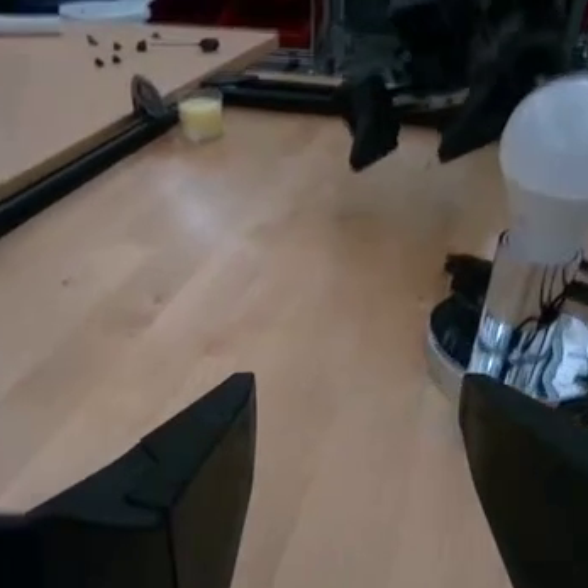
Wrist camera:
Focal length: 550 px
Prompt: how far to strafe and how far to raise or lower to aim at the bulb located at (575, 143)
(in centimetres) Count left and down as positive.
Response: [-11, -4]

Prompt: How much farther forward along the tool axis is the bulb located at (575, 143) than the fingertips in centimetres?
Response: 15

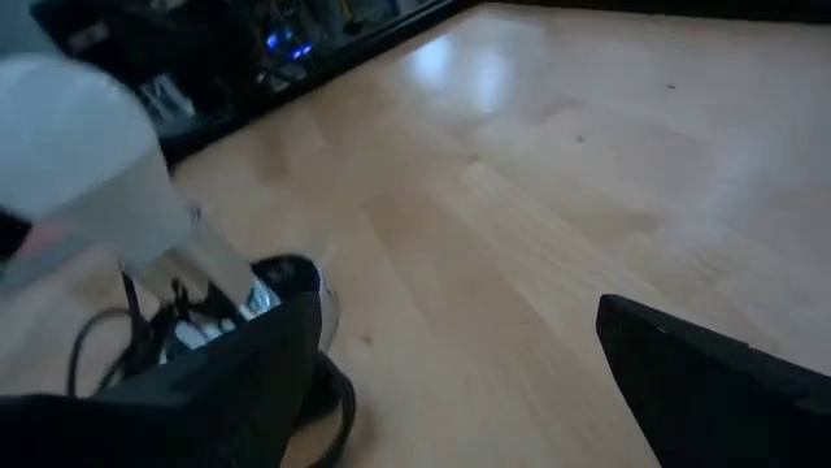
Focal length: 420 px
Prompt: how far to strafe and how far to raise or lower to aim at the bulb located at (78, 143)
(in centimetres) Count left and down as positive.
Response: [13, -3]

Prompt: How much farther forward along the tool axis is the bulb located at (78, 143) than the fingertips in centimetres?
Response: 5

